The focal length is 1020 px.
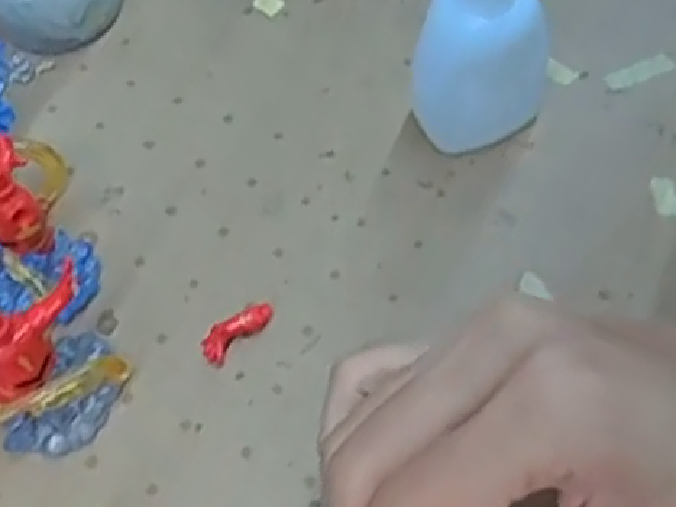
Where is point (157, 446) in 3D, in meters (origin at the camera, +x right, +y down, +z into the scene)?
(-0.052, 0.055, 0.303)

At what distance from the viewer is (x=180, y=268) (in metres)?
0.327

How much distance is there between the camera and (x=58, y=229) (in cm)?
33.7

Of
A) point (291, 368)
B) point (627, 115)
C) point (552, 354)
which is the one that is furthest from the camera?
point (627, 115)

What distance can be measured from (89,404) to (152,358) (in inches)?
0.89

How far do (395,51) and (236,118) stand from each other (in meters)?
0.062

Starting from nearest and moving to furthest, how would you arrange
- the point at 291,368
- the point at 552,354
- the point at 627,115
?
the point at 552,354 < the point at 291,368 < the point at 627,115

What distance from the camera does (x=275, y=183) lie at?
34.2cm

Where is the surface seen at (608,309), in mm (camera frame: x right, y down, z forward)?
(83, 17, 316)

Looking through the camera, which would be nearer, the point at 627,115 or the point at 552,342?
the point at 552,342

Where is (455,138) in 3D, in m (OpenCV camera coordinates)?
(0.039, -0.038, 0.335)

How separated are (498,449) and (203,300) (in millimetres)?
136

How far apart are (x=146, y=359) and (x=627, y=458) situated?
0.509 feet

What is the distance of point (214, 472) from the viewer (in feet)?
0.978

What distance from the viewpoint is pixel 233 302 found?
321 mm

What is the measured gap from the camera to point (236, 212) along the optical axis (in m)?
0.337

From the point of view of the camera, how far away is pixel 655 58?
0.355 metres

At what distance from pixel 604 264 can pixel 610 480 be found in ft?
0.382

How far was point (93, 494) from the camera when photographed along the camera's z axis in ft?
0.978

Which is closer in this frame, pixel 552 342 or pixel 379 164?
pixel 552 342

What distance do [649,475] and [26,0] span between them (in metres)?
0.256

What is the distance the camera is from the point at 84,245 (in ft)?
1.094

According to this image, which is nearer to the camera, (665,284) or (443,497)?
(443,497)
